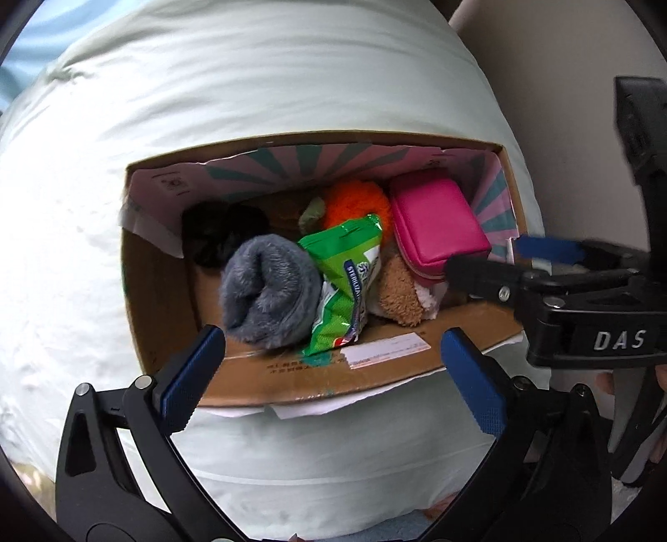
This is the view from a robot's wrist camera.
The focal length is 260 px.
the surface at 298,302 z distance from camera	16.8 cm
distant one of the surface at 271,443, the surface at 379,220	The surface at 271,443
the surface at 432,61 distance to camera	26.8 cm
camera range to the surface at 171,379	6.9 cm
